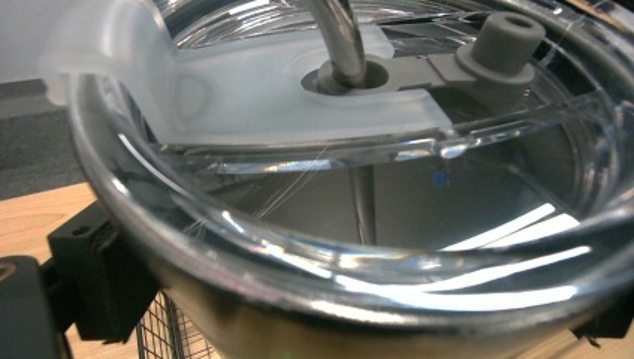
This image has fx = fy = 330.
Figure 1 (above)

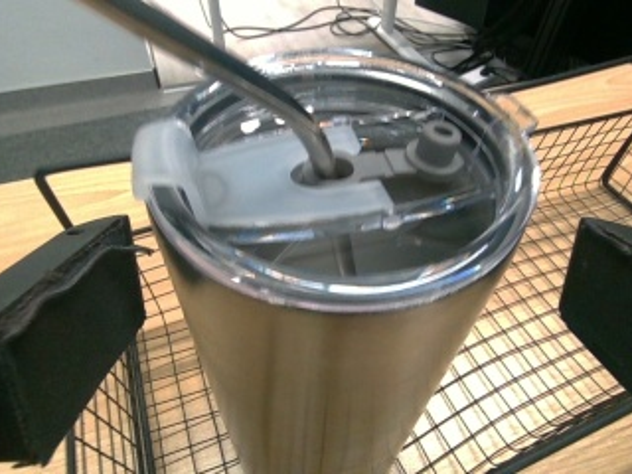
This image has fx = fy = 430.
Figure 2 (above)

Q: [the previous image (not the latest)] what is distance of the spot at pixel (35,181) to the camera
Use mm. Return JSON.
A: {"result_mm": 1058}
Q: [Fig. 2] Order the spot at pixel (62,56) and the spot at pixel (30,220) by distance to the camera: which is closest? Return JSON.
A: {"result": "spot at pixel (30,220)"}
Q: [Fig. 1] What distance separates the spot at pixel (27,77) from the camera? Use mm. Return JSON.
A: {"result_mm": 1291}
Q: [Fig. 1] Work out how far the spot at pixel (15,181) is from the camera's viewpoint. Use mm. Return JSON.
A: {"result_mm": 1055}
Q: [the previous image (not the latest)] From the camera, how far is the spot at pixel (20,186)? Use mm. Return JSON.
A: {"result_mm": 1043}
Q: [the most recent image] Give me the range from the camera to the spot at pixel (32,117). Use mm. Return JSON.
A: {"result_mm": 1423}
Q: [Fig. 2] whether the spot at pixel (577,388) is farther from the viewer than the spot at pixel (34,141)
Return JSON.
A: {"result": false}
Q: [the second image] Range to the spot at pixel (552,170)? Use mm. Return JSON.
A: {"result_mm": 340}
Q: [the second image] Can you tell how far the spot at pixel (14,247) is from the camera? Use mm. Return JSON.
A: {"result_mm": 289}
